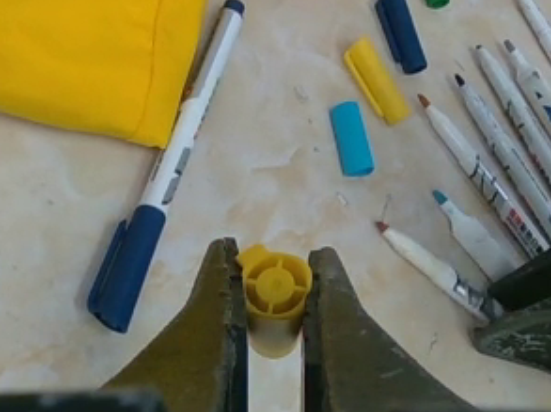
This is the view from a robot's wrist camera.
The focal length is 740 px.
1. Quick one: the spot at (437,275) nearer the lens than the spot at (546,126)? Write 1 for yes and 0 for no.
1
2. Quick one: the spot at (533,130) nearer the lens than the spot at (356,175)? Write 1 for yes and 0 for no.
0
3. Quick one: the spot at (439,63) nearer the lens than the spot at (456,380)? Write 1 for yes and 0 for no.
0
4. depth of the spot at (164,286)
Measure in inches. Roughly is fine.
10 inches.
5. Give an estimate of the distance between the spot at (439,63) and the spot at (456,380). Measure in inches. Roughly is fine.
6 inches.
